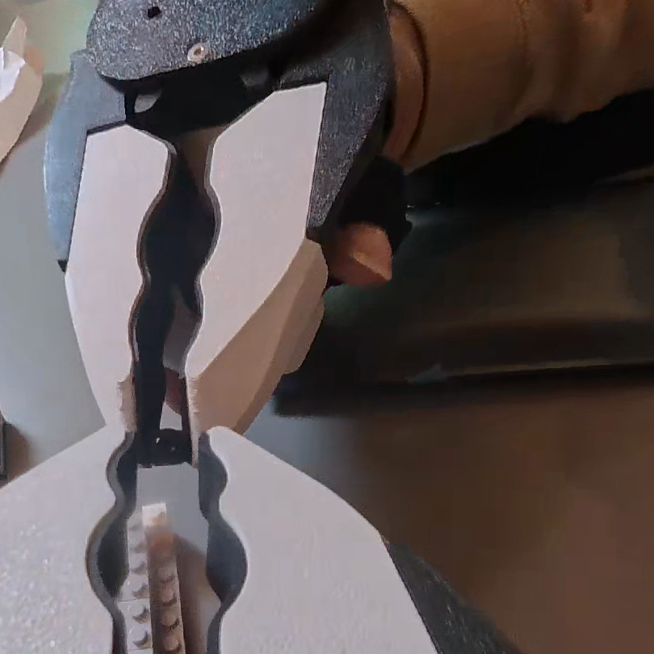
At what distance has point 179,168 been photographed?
175 millimetres

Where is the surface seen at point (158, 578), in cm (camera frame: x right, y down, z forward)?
(-5.3, 7.9, 19.0)

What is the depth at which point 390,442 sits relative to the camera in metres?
0.245

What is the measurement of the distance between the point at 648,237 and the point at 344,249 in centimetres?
18.1

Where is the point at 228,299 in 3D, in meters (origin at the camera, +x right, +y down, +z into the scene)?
(-0.023, -0.006, 0.151)

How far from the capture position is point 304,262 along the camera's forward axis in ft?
0.504

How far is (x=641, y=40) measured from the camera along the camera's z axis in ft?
1.079

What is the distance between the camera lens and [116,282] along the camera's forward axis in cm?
16.0

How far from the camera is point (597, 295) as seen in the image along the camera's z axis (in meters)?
0.282

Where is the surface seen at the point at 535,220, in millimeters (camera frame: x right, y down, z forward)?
(82, -39, 322)

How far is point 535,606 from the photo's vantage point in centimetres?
19.8

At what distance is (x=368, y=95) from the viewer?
0.550 feet

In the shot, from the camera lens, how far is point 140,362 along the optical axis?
150mm
